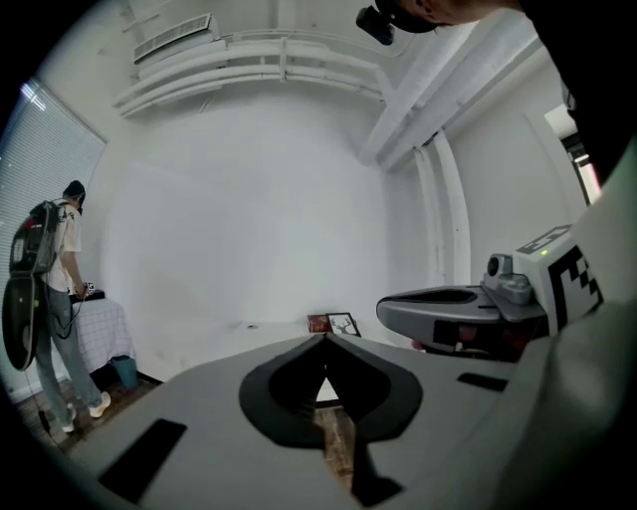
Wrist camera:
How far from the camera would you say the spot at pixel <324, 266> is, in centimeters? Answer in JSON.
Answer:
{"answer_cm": 97.8}
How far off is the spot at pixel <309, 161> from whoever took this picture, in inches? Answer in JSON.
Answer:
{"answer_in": 40.7}
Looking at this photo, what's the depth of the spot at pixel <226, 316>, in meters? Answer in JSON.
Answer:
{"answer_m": 0.834}
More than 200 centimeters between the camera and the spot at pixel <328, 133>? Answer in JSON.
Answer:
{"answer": false}
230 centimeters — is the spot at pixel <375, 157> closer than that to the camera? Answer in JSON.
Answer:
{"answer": true}
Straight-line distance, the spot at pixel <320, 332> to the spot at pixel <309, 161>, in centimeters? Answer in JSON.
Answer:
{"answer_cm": 116.8}
